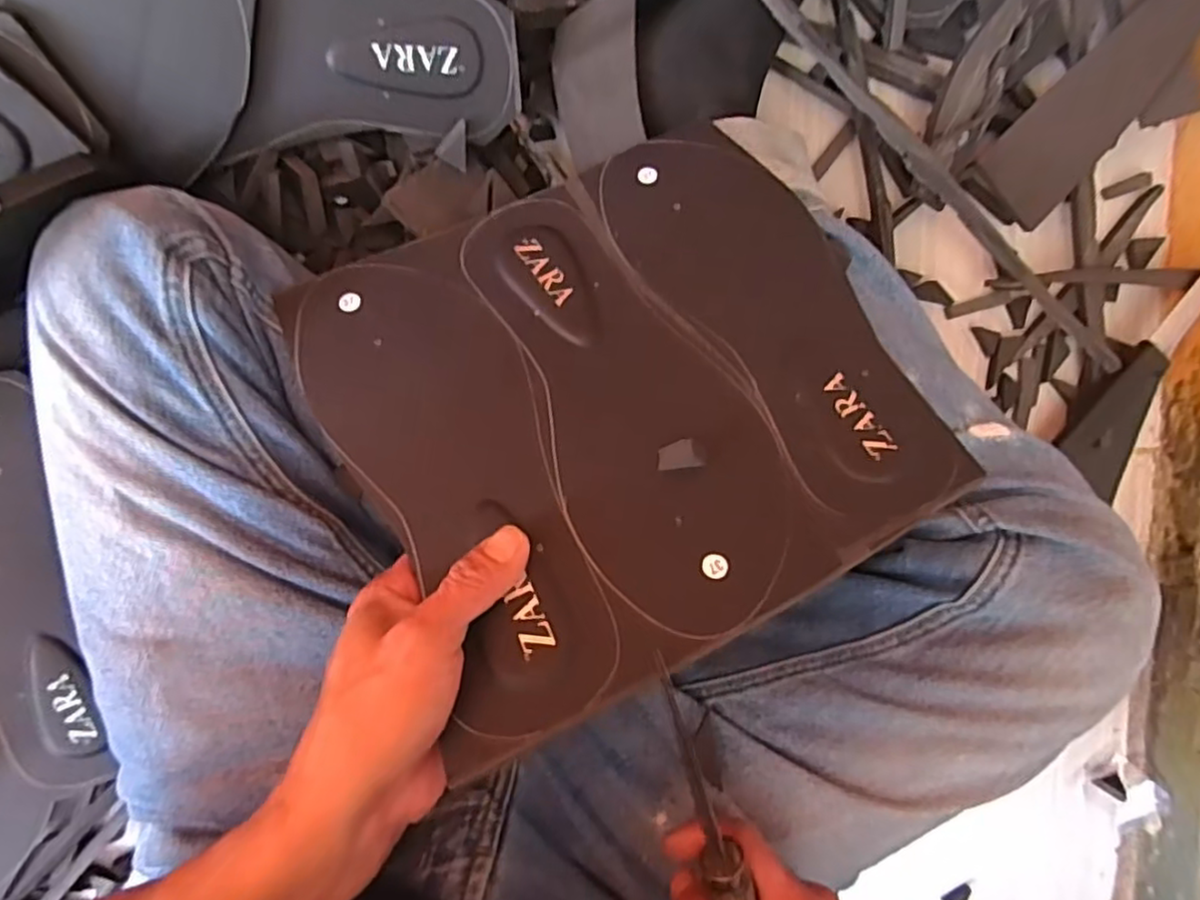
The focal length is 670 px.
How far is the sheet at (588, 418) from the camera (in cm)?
32.6
